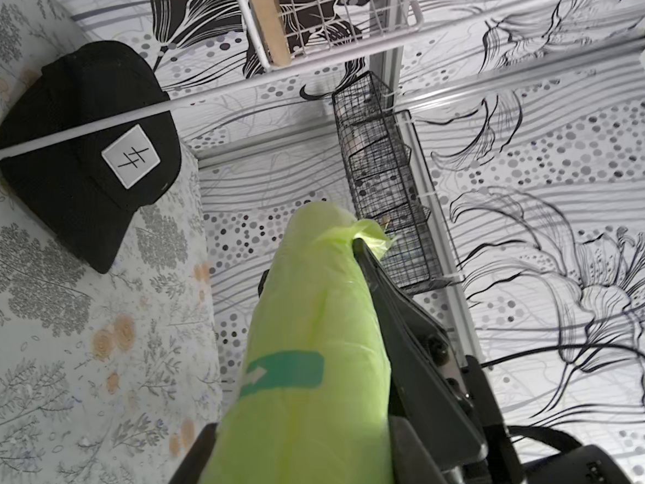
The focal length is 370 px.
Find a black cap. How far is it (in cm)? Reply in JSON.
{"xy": [81, 181], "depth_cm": 35.9}
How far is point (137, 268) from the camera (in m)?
0.474
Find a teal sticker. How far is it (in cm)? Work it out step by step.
Position in the image: (294, 369)
Opposite edges: (244, 376), (323, 366)
Size in pixels = sqrt((323 - 244)**2 + (376 - 366)**2) = 80 px
Actual size ~ 1.9 cm
Distance from the camera = focal length * actual size / size in pixels = 370 * 1.9 / 80 = 8.8 cm
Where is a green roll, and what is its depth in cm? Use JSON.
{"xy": [297, 480], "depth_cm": 6.5}
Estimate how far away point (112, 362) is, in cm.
39.2
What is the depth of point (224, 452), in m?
0.072
